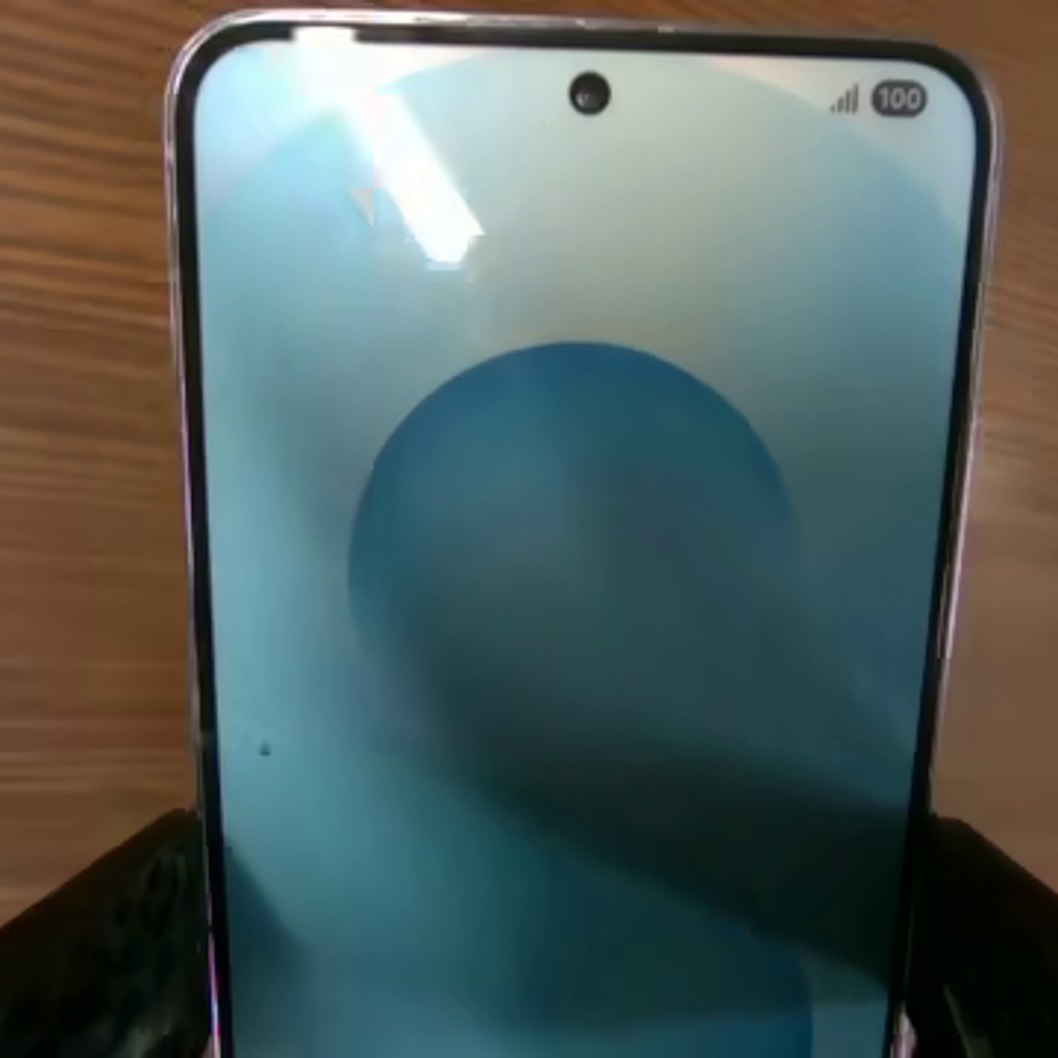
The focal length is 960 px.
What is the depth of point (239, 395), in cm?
8.0
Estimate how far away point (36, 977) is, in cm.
6.3
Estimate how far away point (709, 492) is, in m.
0.081
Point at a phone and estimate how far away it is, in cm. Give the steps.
Location: (583, 248)
Opposite edges: (189, 534), (956, 534)
Apparent size = 956 - 189 = 767 px
Actual size ≈ 6.7 cm
Distance = focal length × actual size / apparent size = 960 × 6.7 / 767 = 8.4 cm
